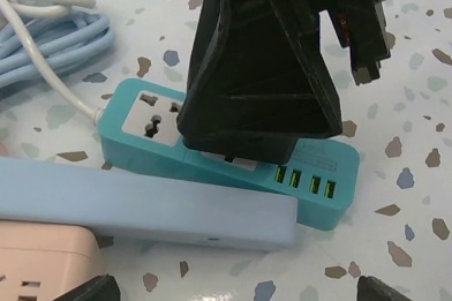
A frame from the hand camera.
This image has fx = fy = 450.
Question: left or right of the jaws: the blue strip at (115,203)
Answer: left

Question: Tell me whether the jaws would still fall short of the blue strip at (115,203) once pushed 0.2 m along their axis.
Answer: No.

